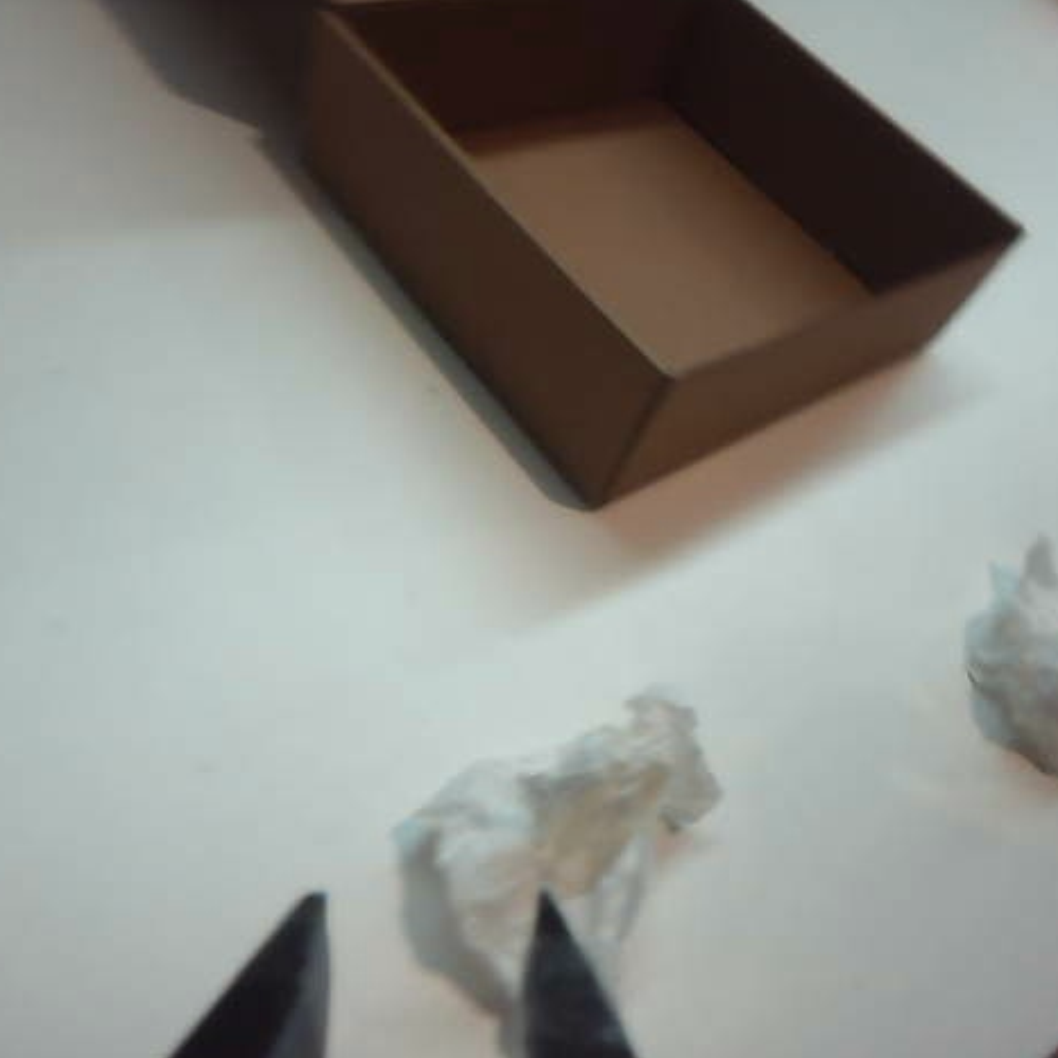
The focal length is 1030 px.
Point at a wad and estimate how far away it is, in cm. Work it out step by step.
Location: (569, 825)
Opposite edges: (422, 963), (698, 736)
Apparent size = √((698 - 422)² + (963 - 736)²) = 357 px
Physical size ≈ 8.3 cm
Distance = focal length · physical size / apparent size = 1030 · 8.3 / 357 = 23.9 cm
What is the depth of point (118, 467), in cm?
28.7
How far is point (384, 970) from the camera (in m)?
0.229
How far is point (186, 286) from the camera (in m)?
0.335
